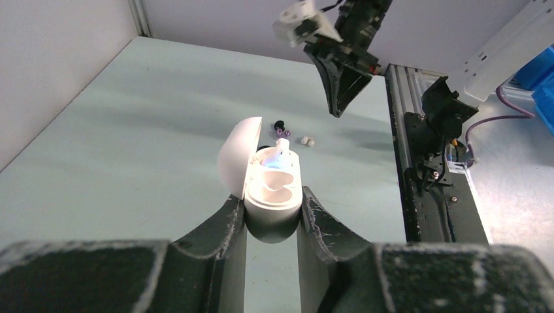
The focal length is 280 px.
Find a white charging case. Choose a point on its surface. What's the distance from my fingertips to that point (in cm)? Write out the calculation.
Where the fingertips would meet: pixel (276, 192), depth ≈ 14.9 cm
White charging case: pixel (266, 185), depth ≈ 11.8 cm
Ahead = object depth − fingertip depth = 11.8 − 14.9 = -3.1 cm
Right of the fingertips ≈ -0.4 cm
Down from the fingertips ≈ -0.7 cm
Distance = √(ahead² + right² + down²) = √((-3.1)² + (-0.4)² + (-0.7)²) = 3.2 cm
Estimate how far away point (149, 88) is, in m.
0.652
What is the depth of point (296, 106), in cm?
65.5
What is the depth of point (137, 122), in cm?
58.2
